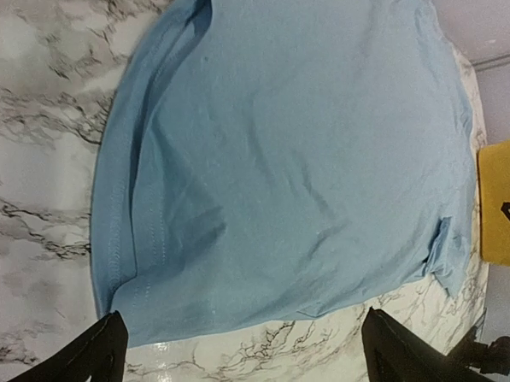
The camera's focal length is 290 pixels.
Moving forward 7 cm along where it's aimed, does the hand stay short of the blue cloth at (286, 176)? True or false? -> True.
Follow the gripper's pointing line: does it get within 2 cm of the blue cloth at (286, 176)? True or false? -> False.
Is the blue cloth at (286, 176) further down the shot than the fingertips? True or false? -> False.
